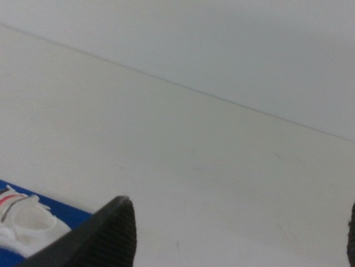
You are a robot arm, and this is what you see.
sideways offset the shoe @ (13, 219) vs gripper
left: 22.0 centimetres

Advance the TCP 40 centimetres along its approach direction: would it remain short of the shoe @ (13, 219)? Reply YES or NO.
NO

